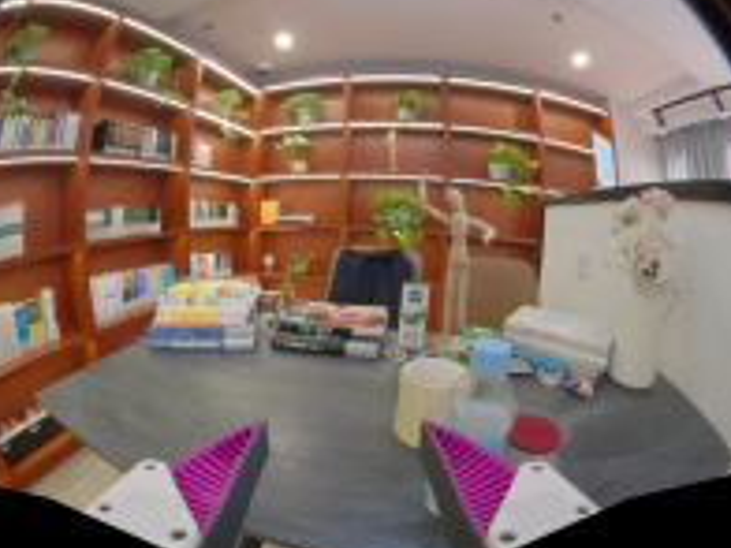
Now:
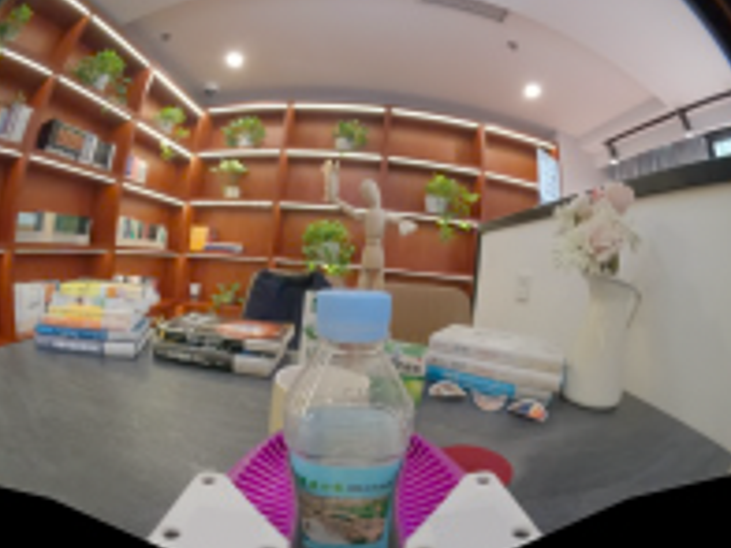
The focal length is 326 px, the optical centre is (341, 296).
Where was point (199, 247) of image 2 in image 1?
[270, 221]
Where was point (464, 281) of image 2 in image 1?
[529, 245]
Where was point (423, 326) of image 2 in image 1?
[496, 299]
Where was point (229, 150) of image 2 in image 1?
[291, 127]
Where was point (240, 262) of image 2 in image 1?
[312, 233]
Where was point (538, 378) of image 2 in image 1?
[589, 360]
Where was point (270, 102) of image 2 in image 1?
[326, 77]
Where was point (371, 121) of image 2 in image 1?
[429, 90]
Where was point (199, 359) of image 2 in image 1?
[314, 346]
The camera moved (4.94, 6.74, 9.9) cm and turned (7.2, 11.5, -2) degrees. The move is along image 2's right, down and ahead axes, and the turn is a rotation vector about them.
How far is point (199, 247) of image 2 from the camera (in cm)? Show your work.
Same point in image 1: (270, 221)
Lens distortion: too large to triangulate
Depth by eye ≈ 250.1 cm
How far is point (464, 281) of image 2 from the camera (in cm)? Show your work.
Same point in image 1: (529, 245)
Lens distortion: too large to triangulate
Depth by eye ≈ 252.4 cm
